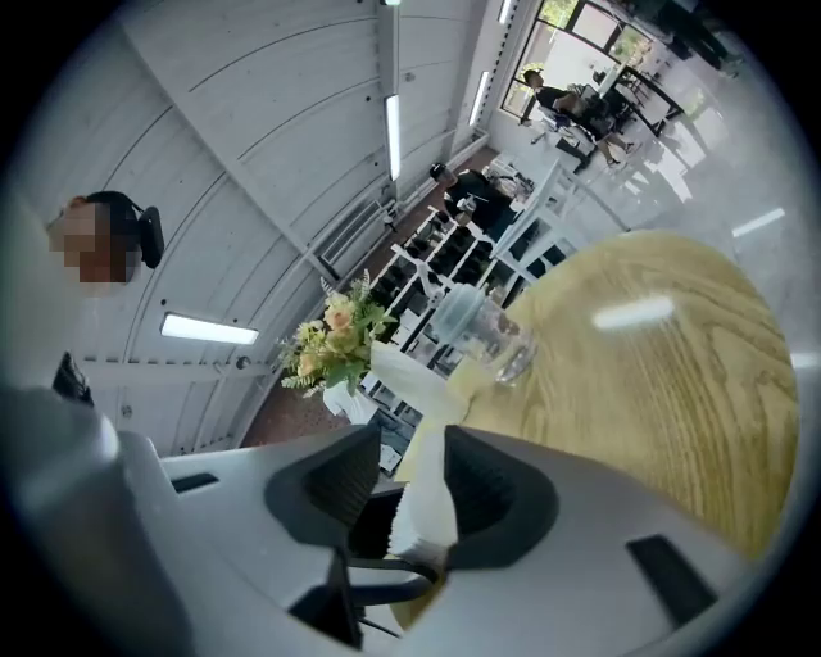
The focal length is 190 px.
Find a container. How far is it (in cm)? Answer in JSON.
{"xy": [468, 322], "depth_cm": 23.7}
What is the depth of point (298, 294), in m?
2.846
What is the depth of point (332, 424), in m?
3.003
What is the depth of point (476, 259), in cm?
284.5
